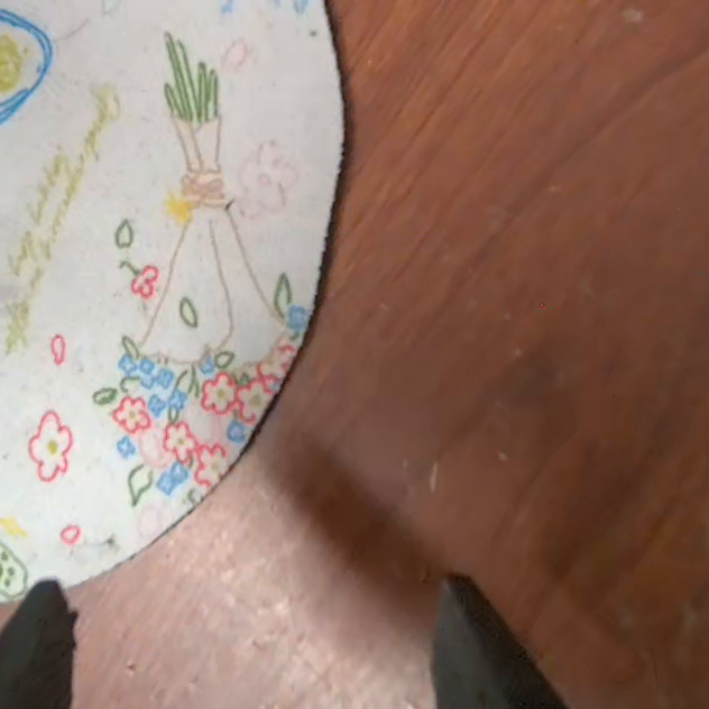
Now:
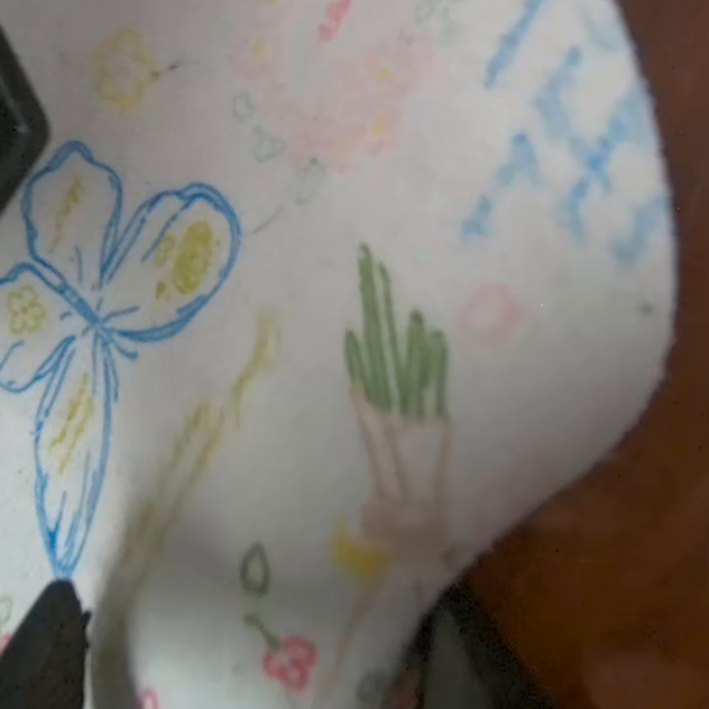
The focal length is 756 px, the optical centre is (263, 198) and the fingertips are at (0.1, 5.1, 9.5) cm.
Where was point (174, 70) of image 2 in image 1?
out of view
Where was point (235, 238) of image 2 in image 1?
[44, 44]
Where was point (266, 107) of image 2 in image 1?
out of view
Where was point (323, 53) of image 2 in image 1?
out of view
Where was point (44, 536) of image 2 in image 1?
out of view
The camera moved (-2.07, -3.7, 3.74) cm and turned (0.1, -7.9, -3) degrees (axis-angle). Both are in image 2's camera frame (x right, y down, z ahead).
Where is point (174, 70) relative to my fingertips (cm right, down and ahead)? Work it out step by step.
Same point in image 1: out of view, so can't triangulate
Depth by eye ≈ 10.7 cm
Right of the camera = (x - centre x) * depth / focal length = (174 - 263) * 10.7 / 756 = -1.3 cm
Down from the camera = (y - centre y) * depth / focal length = (70 - 198) * 10.7 / 756 = -1.8 cm
From the fingertips = (right, down, depth) - fingertips = (-1.3, -1.8, 10.7) - (0.1, 5.1, 9.5) = (-1.4, -6.9, 1.2) cm
Is that point where the fingertips would close? no
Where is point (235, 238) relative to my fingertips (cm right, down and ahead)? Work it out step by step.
Same point in image 1: (44, 44)
Lens distortion: small, but non-square pixels can throw off triangulation
Depth by eye ≈ 10.0 cm
Right of the camera = (x - centre x) * depth / focal length = (235 - 263) * 10.0 / 756 = -0.4 cm
Down from the camera = (y - centre y) * depth / focal length = (238 - 198) * 10.0 / 756 = 0.5 cm
From the fingertips = (right, down, depth) - fingertips = (-0.4, 0.5, 10.0) - (0.1, 5.1, 9.5) = (-0.5, -4.6, 0.5) cm
Is that point where the fingertips would close? no
